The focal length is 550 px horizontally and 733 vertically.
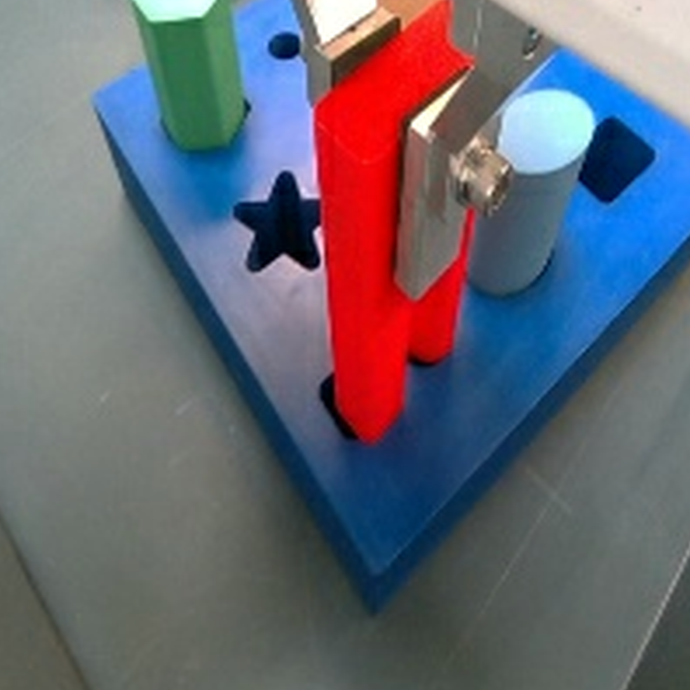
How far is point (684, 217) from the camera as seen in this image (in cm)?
24.1

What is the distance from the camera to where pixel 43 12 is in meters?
0.389

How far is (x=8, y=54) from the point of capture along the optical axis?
370mm

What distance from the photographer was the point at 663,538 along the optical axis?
0.232 meters

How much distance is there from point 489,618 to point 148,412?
16.7 centimetres

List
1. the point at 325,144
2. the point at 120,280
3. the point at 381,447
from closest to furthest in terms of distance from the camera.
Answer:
the point at 325,144 → the point at 381,447 → the point at 120,280

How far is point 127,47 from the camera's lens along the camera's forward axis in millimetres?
372

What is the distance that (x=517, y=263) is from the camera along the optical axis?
0.696ft

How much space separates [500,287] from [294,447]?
0.313 ft

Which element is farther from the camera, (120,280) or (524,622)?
(120,280)

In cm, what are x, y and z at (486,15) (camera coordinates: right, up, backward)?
(2.5, 4.3, -9.4)

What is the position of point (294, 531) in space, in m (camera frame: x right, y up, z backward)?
(-0.022, -0.060, -0.235)

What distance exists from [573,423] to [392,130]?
0.573ft

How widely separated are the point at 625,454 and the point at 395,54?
0.611 ft

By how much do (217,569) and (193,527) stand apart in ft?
0.060

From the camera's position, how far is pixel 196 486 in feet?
0.799

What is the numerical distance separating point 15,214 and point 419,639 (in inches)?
10.90

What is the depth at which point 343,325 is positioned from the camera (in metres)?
0.164

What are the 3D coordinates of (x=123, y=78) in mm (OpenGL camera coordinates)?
(-115, 104, -281)

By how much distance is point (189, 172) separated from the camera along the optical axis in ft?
0.833

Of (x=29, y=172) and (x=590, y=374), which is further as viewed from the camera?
(x=29, y=172)

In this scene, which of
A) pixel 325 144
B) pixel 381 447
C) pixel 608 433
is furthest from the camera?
pixel 608 433

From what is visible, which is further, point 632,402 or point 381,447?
point 632,402
